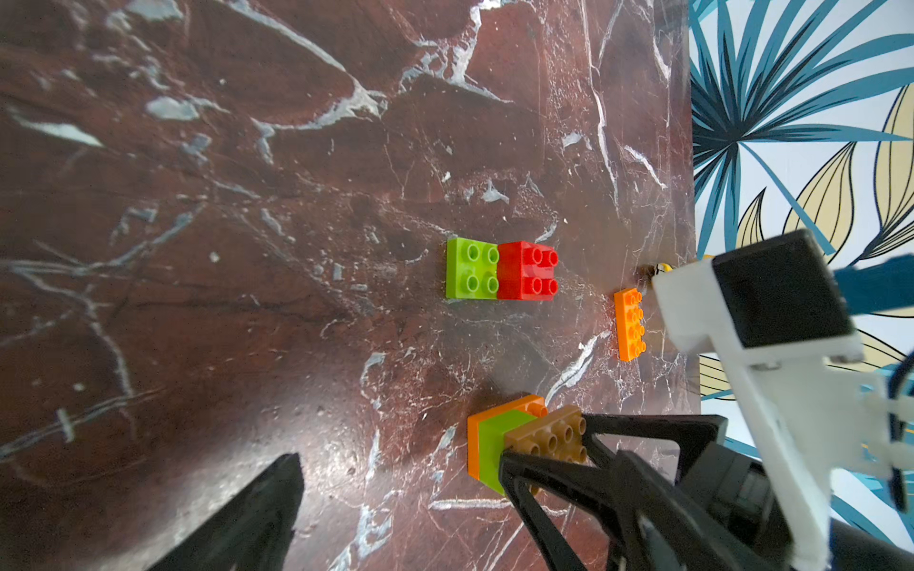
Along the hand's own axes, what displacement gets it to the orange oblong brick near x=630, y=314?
Right by 0.172 meters, down by 0.078 meters and forward by 0.206 meters
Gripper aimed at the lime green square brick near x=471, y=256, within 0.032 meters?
Yes
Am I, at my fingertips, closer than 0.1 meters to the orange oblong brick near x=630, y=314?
No
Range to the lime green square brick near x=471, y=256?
0.183 meters
